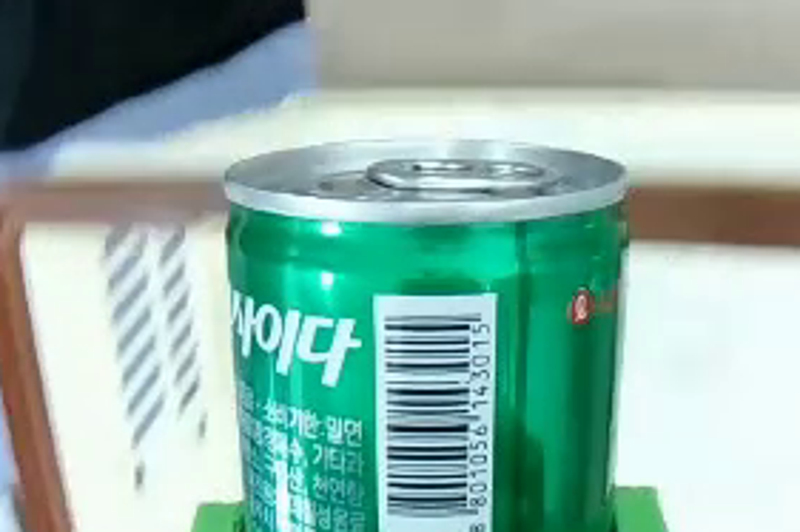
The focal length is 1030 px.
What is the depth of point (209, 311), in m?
0.38
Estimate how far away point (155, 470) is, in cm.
34.7
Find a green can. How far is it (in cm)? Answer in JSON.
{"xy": [425, 285], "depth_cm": 11.0}
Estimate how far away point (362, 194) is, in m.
0.11
